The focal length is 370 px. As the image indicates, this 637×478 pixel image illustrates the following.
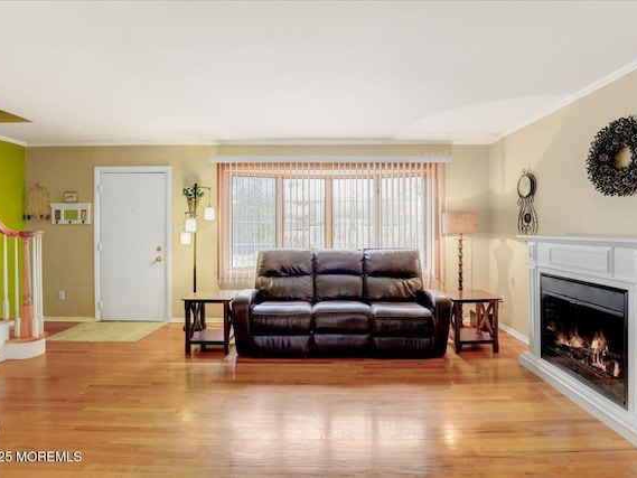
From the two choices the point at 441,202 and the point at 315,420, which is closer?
the point at 315,420

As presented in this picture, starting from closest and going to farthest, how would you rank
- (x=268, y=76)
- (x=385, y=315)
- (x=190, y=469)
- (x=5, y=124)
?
(x=190, y=469) < (x=268, y=76) < (x=385, y=315) < (x=5, y=124)

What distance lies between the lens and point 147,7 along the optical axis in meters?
2.01

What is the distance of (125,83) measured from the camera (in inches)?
120

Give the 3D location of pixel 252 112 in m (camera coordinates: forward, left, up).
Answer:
(3.74, 0.67, 1.28)

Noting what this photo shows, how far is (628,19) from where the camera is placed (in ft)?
6.74

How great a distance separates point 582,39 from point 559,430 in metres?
2.45

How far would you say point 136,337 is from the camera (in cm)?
429

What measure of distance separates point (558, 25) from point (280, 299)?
3.25 m

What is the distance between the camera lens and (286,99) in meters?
3.35

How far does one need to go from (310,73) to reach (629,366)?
2.86 m

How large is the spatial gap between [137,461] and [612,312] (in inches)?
116

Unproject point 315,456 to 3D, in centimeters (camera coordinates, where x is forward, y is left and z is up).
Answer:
(202, 2, -119)

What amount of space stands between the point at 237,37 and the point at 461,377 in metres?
3.05

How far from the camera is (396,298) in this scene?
13.1 feet

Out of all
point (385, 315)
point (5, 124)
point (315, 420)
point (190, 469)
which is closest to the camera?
point (190, 469)

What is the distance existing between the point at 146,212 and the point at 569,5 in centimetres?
481

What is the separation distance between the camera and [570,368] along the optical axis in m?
2.74

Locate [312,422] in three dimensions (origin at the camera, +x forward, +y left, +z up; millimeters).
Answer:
(2363, 35, -1175)

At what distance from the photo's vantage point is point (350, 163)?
190 inches

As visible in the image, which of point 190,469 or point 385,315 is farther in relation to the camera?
point 385,315

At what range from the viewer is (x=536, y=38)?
228cm

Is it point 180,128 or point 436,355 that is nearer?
point 436,355
